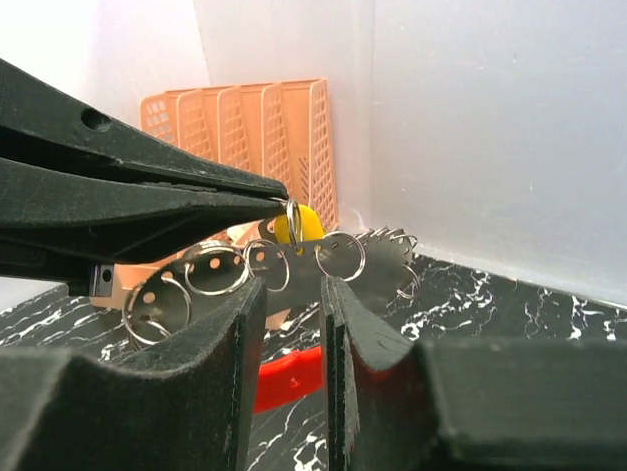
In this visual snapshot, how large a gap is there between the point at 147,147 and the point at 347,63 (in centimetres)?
56.5

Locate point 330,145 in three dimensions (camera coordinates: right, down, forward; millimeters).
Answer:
(30, -159, 700)

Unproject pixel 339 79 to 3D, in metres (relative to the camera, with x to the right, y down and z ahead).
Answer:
(0.044, -0.263, 0.665)

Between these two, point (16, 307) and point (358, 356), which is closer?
point (358, 356)

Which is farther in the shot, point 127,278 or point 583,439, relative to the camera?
point 127,278

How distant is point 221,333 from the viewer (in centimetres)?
8.7

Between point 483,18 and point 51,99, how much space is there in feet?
1.736

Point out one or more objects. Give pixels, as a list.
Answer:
- red keyring (287,380)

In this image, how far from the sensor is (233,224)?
0.593 feet

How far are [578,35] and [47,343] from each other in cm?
78.0

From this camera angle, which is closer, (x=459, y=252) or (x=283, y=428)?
(x=283, y=428)

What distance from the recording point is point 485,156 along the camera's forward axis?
0.557 m

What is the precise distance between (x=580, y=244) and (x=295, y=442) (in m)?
0.440

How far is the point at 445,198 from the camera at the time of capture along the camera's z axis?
0.619 metres

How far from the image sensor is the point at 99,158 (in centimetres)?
13.9

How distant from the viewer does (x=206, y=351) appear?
0.243 feet

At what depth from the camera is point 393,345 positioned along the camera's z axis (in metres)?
0.079

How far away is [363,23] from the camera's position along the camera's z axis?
599mm
